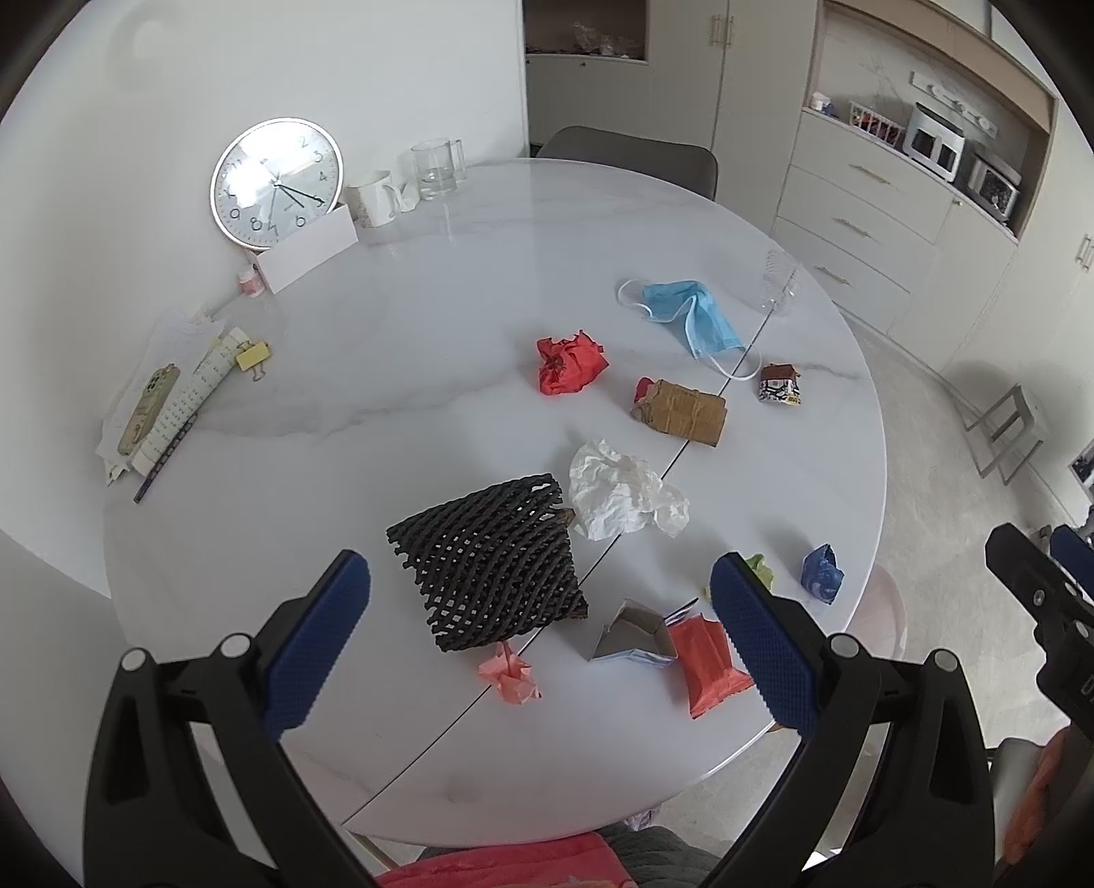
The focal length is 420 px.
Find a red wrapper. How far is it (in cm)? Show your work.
Location: (575, 362)
Edges: (539, 369), (602, 356)
Size in the image = sqrt((602 - 539)^2 + (369 - 356)^2) = 64 px
Real size: about 7.0 cm
Depth = focal length * real size / size in the image = 420 * 7.0 / 64 = 45.9 cm
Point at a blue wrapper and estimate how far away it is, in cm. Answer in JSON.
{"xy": [822, 578], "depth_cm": 29.7}
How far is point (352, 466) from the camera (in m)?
0.404
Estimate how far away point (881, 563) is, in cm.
100.9
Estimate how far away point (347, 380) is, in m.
0.473
